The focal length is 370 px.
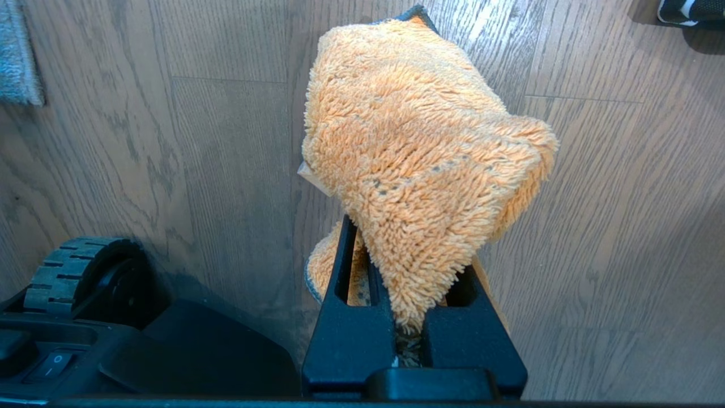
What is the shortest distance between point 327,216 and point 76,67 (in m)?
0.32

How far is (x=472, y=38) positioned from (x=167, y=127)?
348 millimetres

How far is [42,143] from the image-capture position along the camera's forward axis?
43.2 cm

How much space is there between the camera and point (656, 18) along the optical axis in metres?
0.35

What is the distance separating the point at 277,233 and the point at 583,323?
0.45 meters

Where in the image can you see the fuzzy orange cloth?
(419, 141)

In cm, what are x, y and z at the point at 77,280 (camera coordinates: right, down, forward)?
(-30.0, 8.4, 37.7)

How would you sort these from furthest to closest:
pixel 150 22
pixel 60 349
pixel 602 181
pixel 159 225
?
pixel 159 225 → pixel 602 181 → pixel 150 22 → pixel 60 349

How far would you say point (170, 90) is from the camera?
0.40 metres

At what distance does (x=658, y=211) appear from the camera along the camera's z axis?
0.44 metres

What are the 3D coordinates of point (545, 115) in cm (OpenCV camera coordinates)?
(19.8, -9.3, 39.5)

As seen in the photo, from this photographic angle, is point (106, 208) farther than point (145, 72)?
Yes

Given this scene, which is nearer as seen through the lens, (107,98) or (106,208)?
(107,98)

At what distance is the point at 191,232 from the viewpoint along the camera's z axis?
0.47m

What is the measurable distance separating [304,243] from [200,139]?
17.6 centimetres

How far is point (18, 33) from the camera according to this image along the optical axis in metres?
0.38

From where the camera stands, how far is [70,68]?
39.4 cm

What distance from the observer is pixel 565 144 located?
1.337 ft
